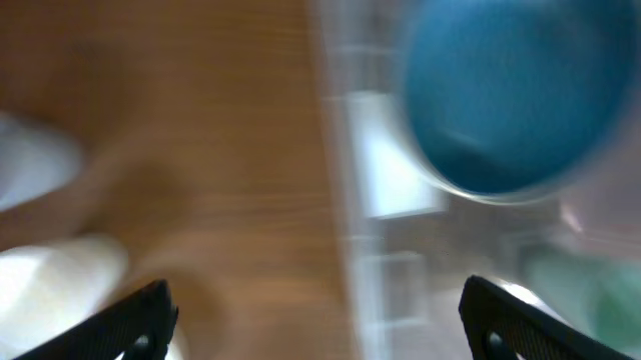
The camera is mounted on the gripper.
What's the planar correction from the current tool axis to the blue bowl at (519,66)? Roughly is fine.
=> About 7in right and 1in up.
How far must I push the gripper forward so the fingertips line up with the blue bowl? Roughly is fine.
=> Still 9in.
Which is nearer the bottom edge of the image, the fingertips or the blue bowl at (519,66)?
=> The fingertips are nearer the bottom of the image than the blue bowl at (519,66).
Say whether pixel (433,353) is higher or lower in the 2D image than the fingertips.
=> Pixel (433,353) is lower in the 2D image.
